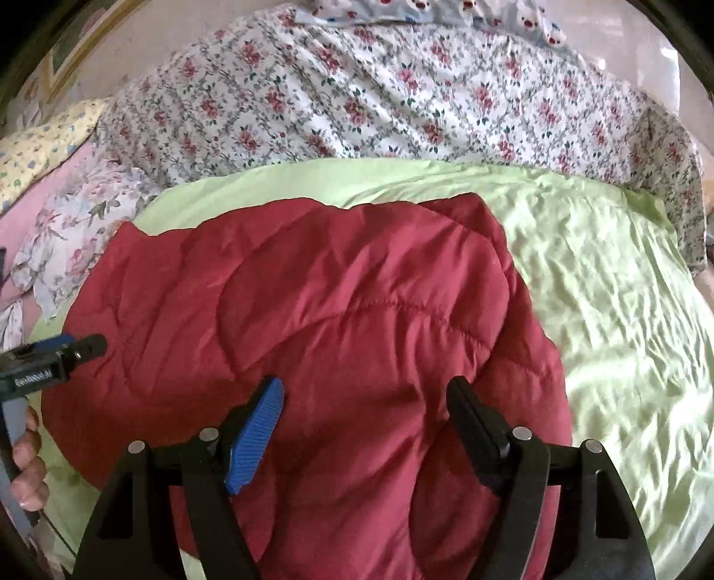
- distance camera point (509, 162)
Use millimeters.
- About 425 millimeters
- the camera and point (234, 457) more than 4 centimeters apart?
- Yep
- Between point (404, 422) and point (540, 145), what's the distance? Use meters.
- About 0.575 meters
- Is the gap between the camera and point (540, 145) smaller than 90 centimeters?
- Yep
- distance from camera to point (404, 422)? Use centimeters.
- About 11.1 centimeters
